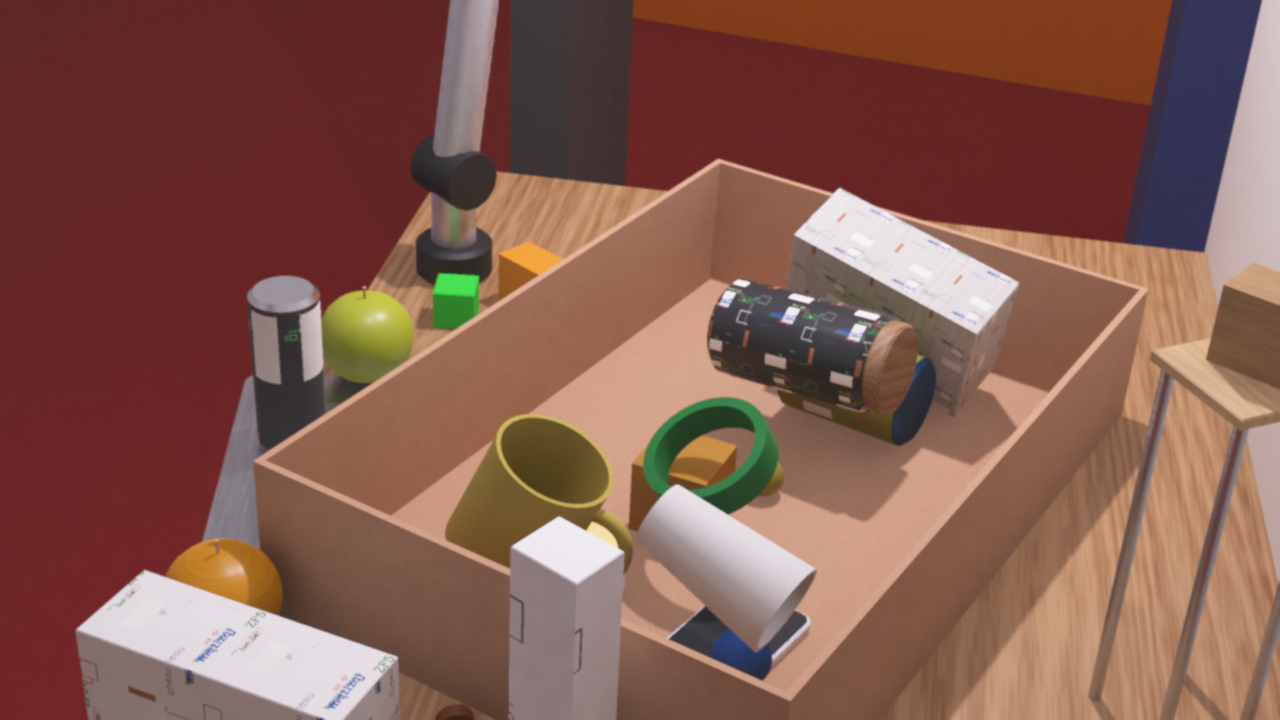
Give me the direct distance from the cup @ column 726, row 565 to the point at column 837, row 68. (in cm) 332 cm.
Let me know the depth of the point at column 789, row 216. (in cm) 161 cm.
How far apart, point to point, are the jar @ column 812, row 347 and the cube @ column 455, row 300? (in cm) 36 cm.
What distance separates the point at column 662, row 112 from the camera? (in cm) 404 cm.
